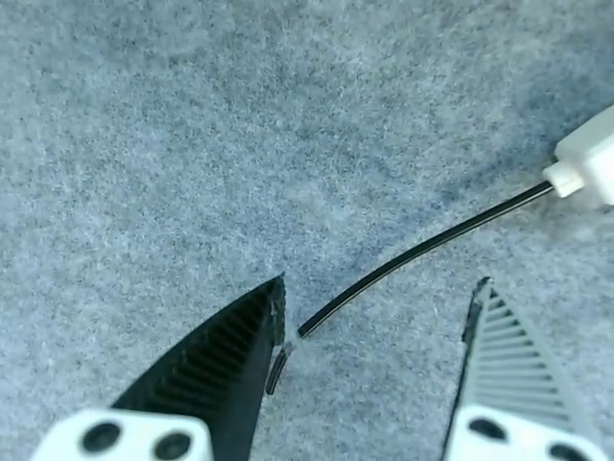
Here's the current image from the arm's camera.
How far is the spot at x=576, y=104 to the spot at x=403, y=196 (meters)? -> 0.06 m
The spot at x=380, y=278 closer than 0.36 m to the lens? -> Yes
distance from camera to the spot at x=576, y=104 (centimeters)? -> 15 cm
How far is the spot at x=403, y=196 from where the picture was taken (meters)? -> 0.16 m
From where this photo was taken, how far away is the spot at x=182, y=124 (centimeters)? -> 17 cm
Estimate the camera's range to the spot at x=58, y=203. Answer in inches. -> 7 in
